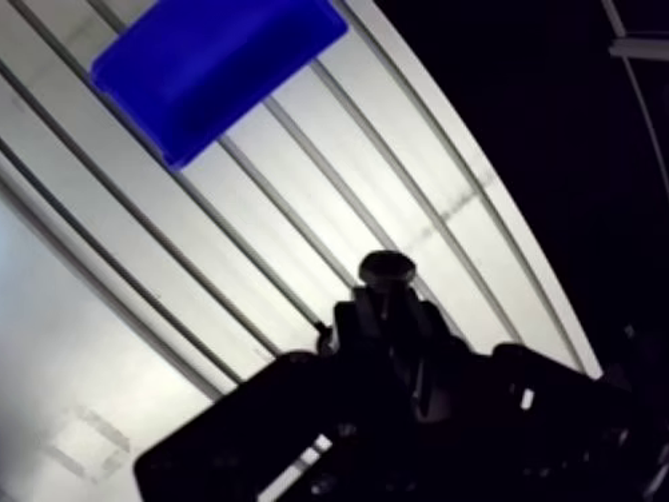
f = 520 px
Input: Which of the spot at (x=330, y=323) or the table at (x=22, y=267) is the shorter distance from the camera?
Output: The table at (x=22, y=267).
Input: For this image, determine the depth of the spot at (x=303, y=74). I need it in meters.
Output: 0.407 m.
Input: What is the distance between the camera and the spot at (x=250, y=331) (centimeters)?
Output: 48.5 cm.
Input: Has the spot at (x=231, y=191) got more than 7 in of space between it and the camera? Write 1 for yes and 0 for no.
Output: 1
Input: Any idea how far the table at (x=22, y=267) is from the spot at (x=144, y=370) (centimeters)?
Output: 15.5 cm.
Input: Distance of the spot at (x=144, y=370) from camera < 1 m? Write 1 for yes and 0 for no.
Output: 1
